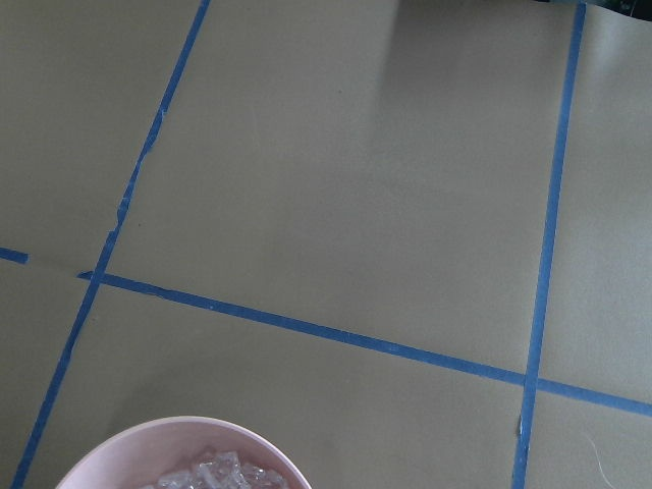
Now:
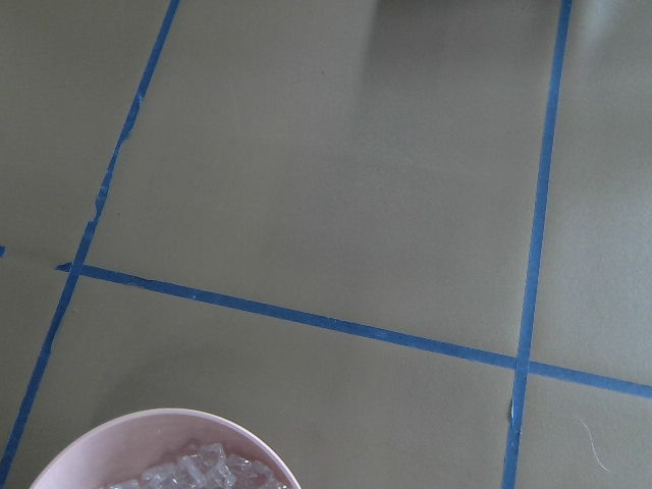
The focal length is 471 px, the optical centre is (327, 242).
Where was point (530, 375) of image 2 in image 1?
[538, 392]
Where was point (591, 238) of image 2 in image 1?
[599, 259]
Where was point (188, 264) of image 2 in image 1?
[206, 275]
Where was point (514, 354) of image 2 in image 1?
[523, 370]
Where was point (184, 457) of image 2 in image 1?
[200, 465]
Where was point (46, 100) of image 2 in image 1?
[71, 112]
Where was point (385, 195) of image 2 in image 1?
[399, 212]
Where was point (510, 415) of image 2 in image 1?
[519, 431]
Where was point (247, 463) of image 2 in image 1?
[261, 472]
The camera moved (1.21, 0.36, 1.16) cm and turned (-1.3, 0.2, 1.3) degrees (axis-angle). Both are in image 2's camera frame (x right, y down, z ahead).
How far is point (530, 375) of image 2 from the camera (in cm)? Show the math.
In image 1: (538, 392)
Lens distortion: small
Without the rotation = (538, 392) rotated by (1.3, -0.2, -1.3) degrees = (538, 375)
Disparity in x = 538 - 530 = 8 px, too small to triangulate
Depth ≈ 39.4 cm
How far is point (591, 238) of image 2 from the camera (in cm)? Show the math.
In image 1: (599, 259)
Lens distortion: small
Without the rotation = (599, 259) rotated by (1.3, -0.2, -1.3) degrees = (597, 242)
Disparity in x = 597 - 591 = 6 px, too small to triangulate
Depth ≈ 42.2 cm
